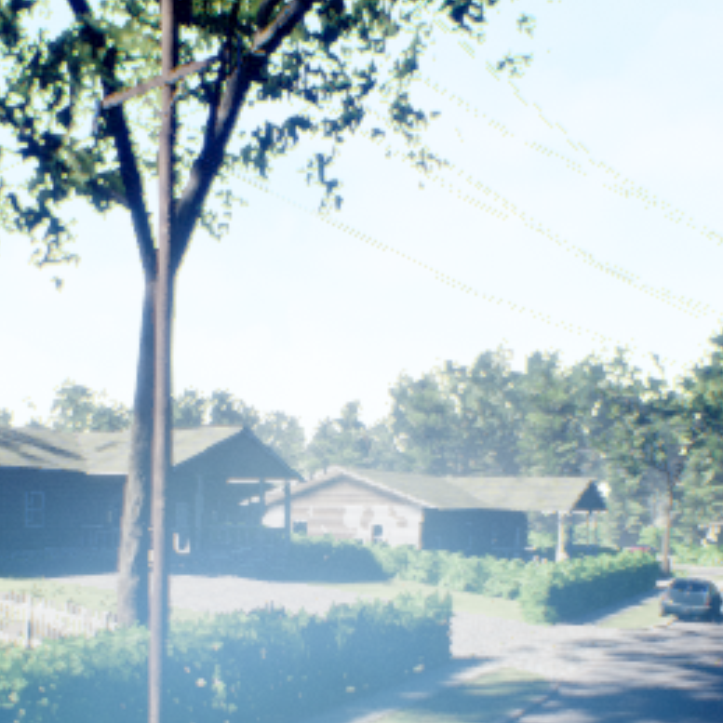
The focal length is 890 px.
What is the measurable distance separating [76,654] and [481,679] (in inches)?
469

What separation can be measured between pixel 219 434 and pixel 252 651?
25953 millimetres

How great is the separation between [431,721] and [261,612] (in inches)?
155

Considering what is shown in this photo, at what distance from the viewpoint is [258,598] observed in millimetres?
31825

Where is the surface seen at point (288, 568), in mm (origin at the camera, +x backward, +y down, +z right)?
(-43948, 10684, -3764)

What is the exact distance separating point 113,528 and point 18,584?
9269 millimetres

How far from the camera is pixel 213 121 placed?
55.3ft

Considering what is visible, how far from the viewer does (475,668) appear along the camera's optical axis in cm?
2247

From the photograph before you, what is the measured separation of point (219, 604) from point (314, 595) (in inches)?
218

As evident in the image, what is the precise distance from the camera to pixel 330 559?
156ft

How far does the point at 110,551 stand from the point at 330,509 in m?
16.4

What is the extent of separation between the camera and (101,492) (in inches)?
1579

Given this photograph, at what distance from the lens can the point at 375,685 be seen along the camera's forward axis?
20246 millimetres

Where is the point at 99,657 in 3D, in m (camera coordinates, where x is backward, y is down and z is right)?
(-12.02, 4.28, -3.79)

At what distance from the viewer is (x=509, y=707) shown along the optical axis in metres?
17.9

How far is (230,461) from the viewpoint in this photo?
40904mm

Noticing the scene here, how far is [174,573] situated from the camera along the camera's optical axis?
36461mm

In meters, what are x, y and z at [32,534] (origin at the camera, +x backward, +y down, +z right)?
(-36.10, 7.44, -14.00)
